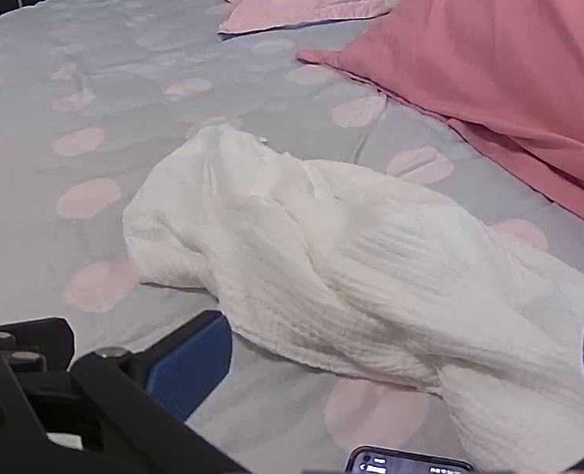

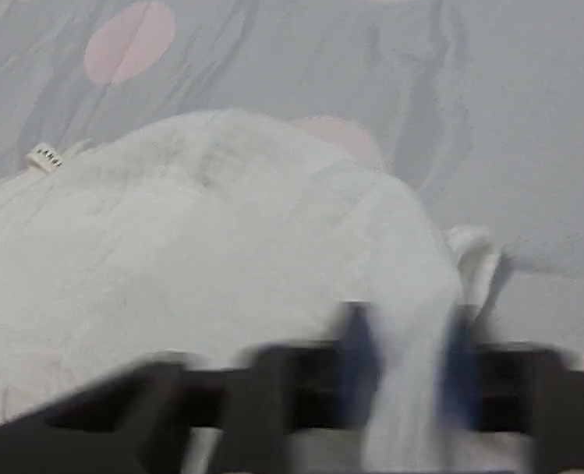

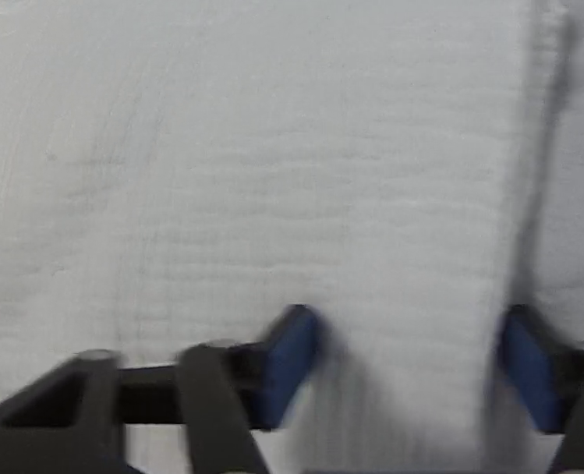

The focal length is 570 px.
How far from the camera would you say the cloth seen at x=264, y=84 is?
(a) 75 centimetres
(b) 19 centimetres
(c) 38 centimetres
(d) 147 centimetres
b
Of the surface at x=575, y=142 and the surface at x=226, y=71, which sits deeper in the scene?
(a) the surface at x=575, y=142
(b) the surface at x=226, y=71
b
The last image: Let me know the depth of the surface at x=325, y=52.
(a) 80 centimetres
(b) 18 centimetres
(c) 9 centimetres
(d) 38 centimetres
b
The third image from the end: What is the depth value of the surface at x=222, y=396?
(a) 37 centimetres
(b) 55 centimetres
a
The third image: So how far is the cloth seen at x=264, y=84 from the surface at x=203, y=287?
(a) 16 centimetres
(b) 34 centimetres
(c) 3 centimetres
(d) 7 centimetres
d
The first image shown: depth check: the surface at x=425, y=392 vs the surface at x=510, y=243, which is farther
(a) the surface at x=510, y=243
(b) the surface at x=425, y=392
a
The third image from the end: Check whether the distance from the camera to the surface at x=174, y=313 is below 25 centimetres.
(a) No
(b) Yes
a
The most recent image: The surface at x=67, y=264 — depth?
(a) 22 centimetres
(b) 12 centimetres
a
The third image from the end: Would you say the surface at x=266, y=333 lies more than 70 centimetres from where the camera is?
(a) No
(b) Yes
a
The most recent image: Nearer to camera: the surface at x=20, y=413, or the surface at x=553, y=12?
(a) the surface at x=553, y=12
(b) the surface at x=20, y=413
b
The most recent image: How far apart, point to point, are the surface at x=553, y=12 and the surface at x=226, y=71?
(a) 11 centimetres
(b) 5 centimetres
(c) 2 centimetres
a
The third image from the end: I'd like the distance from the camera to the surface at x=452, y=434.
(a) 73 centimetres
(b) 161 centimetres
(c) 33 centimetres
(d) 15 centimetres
c
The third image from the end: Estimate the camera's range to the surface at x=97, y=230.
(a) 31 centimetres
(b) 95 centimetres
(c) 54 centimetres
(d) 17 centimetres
c
